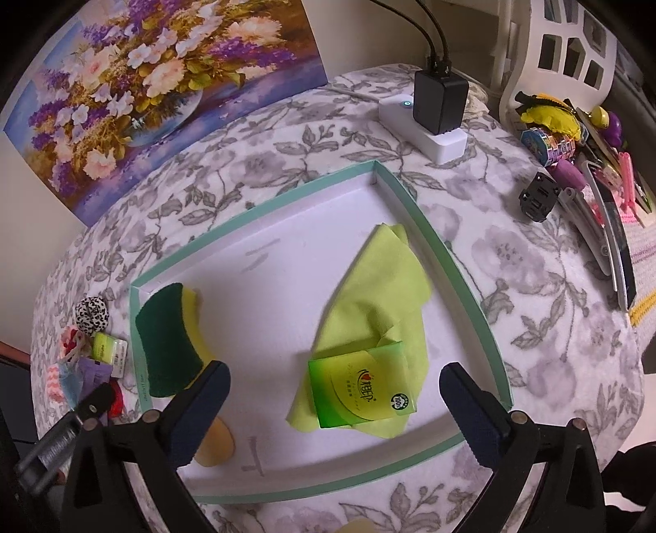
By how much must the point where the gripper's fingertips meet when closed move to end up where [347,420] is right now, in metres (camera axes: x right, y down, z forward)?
(0.008, 0.045, 0.012)

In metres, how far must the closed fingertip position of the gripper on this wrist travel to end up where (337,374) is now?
0.026

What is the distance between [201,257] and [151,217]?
0.464ft

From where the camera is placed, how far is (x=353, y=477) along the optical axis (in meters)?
0.135

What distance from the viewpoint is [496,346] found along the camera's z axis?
0.135 metres

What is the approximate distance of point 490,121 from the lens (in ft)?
0.796

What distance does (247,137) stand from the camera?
11.78 inches

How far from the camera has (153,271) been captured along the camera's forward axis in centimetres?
21.4

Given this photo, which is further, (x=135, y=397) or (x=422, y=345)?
(x=135, y=397)

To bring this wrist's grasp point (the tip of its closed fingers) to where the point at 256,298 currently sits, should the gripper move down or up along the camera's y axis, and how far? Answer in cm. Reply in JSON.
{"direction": "up", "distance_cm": 2.8}

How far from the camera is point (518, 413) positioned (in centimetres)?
6.2

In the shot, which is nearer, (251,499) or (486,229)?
(251,499)

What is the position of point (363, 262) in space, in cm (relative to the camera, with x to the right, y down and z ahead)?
(2.4, -2.0, 19.1)

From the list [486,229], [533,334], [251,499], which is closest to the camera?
[251,499]

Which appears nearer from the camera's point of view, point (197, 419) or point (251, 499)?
point (197, 419)

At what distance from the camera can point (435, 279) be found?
7.14 inches

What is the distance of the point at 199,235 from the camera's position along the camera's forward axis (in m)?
0.250

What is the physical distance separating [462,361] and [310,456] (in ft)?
0.434

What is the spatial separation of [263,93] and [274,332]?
376 millimetres

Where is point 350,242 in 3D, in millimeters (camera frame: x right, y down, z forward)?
(15, -39, 209)

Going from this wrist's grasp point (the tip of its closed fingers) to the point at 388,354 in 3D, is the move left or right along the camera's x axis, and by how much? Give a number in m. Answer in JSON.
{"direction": "right", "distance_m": 0.033}

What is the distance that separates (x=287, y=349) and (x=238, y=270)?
0.087 meters

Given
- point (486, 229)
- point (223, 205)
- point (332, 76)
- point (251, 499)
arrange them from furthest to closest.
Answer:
point (332, 76) → point (223, 205) → point (486, 229) → point (251, 499)

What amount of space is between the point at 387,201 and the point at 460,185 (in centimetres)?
8.1

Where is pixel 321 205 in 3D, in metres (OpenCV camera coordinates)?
(-0.010, -0.078, 0.228)

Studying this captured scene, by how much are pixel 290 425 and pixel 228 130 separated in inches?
16.13

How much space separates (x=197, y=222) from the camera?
25.9cm
